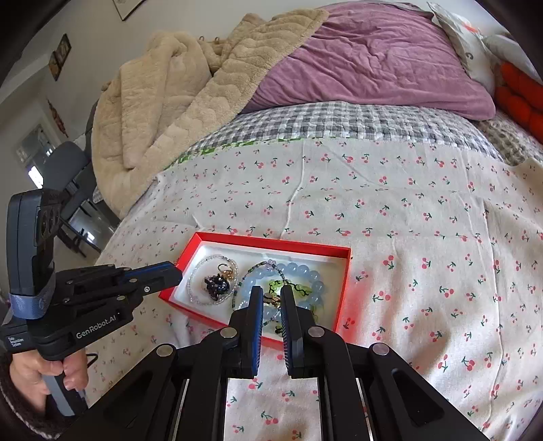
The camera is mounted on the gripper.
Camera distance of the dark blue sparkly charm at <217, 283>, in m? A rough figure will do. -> Looks like 0.19 m.
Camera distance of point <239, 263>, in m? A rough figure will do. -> Looks like 0.22 m.
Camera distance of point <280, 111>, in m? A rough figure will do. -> Looks like 0.44 m.
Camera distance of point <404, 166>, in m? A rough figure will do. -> Looks like 0.26 m.
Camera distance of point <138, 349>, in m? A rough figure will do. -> Looks like 0.21 m.
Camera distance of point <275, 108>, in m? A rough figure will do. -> Looks like 0.49 m.
